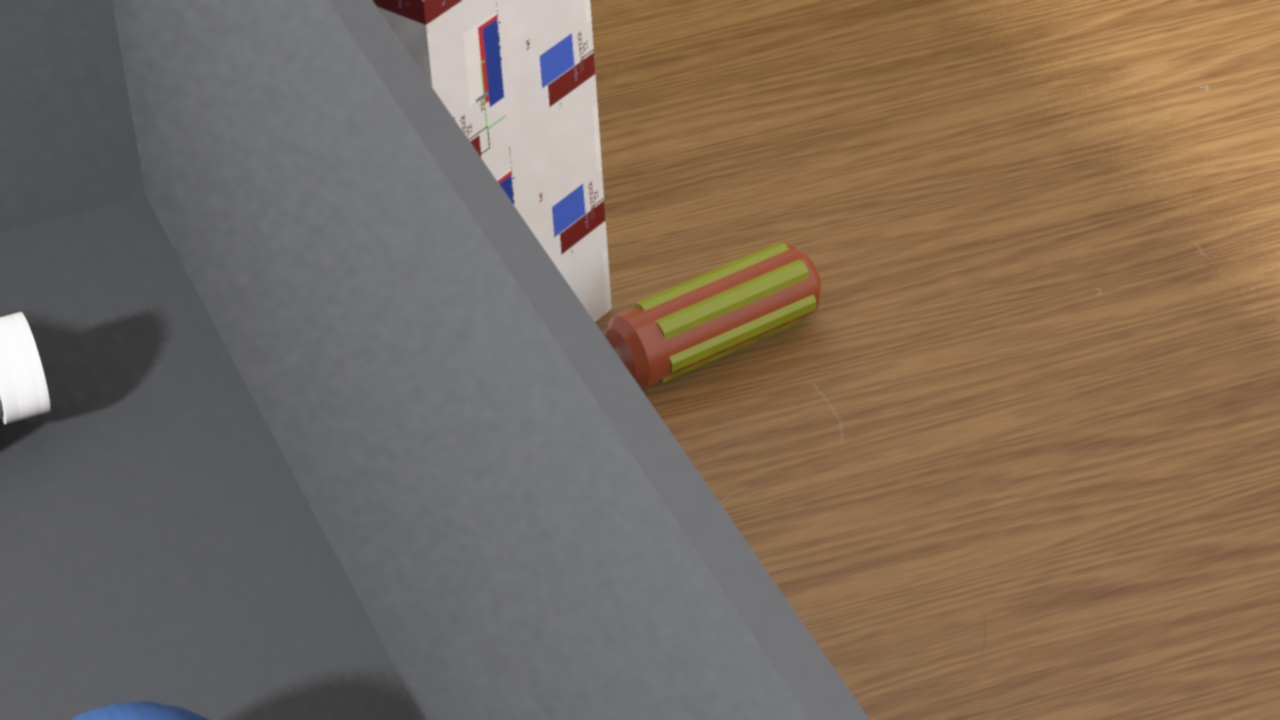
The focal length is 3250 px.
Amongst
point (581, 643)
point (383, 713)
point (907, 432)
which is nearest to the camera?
point (581, 643)

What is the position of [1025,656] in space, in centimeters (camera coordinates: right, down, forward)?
(10.3, 7.9, 86.5)

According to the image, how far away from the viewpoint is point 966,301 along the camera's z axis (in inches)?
39.05

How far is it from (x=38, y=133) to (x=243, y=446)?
5.71 inches

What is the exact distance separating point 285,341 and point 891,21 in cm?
31.6

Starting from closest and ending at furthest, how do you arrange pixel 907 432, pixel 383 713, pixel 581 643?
pixel 581 643, pixel 383 713, pixel 907 432

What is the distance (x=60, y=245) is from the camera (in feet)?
3.396

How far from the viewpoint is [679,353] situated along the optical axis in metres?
0.956

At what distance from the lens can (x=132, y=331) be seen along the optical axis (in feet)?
3.270

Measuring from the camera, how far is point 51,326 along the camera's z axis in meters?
1.001

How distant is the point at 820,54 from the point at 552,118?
0.643 feet

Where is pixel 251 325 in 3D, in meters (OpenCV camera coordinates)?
(-0.112, -0.010, 0.935)

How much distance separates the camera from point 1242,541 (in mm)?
897

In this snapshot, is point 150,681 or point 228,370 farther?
point 228,370

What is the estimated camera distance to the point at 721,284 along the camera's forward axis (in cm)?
96.6

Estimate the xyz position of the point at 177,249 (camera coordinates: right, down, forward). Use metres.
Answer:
(-0.146, -0.035, 1.025)

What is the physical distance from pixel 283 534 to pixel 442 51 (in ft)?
0.475

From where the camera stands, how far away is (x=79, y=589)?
902 millimetres

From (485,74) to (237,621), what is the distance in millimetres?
165

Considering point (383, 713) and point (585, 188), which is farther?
point (585, 188)

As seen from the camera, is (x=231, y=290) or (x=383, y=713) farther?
(x=231, y=290)

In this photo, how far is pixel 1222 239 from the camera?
3.316ft

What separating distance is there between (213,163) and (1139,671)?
0.294 metres
